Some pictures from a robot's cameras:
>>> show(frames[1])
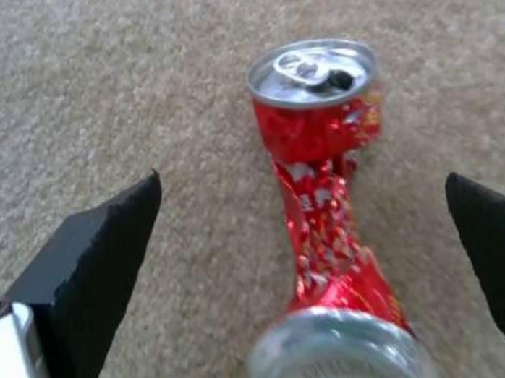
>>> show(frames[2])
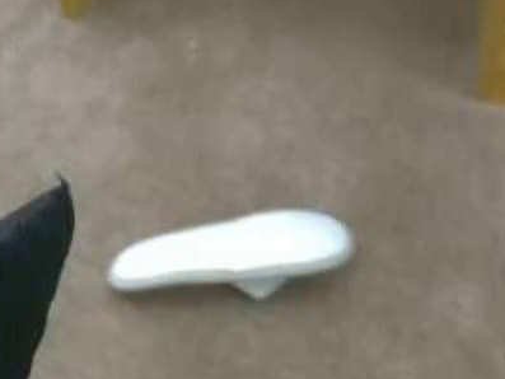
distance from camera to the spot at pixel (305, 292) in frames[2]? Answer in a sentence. It's roughly 658 millimeters from the lens.
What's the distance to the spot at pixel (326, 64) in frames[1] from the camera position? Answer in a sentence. It's about 136 millimeters away.
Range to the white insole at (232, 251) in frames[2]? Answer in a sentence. That's 643 millimeters.
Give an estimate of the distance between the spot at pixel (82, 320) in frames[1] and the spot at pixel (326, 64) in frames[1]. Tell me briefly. Somewhere around 105 millimeters.
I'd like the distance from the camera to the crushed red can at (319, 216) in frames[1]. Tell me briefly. About 122 millimeters.
